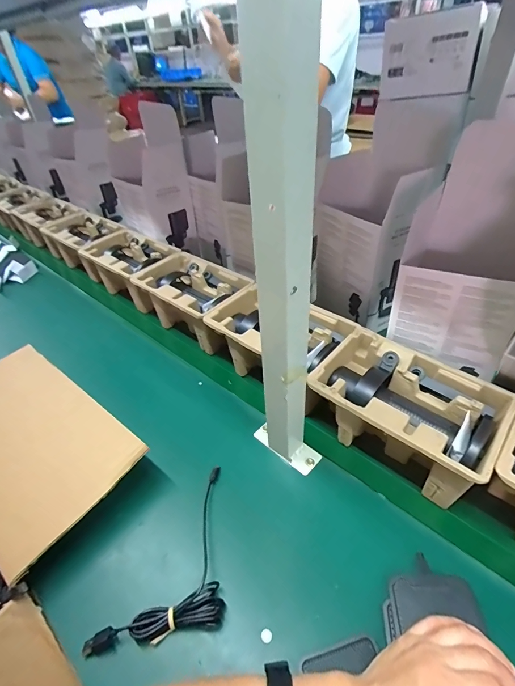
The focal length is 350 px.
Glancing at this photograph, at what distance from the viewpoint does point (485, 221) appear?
47.6 centimetres

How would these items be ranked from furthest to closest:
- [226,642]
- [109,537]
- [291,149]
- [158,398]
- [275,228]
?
[158,398] → [109,537] → [226,642] → [275,228] → [291,149]

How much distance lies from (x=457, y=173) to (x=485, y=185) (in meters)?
0.040

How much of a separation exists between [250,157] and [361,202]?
459 millimetres

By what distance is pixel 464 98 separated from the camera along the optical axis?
1.999ft

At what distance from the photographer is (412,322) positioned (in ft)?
1.626

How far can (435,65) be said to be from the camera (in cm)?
60.7

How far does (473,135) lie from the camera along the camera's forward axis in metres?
0.421

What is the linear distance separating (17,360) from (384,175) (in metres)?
0.735

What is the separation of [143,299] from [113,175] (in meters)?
0.318

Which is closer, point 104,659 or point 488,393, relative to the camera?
point 104,659

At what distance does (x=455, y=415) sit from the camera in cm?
44.3

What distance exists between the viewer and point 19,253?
1066 mm

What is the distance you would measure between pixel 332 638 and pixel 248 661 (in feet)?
0.277

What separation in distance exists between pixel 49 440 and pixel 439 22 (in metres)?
1.017

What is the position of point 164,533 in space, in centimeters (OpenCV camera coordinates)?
(-11.7, 24.1, 44.0)

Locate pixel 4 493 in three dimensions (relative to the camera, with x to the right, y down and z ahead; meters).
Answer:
(-0.484, 0.289, 0.667)

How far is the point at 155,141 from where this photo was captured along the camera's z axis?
827 mm

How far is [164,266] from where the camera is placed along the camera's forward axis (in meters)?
0.760

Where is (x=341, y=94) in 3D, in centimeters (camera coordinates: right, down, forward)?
(25.0, -74.4, 104.2)

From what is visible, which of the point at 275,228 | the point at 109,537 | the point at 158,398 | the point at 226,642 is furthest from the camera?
the point at 158,398

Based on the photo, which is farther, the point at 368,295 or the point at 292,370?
the point at 368,295

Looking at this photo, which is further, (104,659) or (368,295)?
(368,295)
